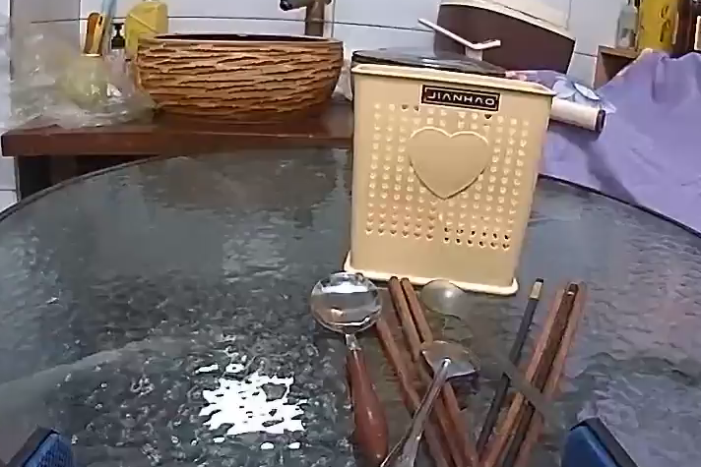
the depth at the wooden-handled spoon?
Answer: ~37.5 centimetres
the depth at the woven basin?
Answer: ~93.6 centimetres
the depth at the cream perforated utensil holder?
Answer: ~41.6 centimetres
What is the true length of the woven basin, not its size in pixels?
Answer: ~36.0 centimetres
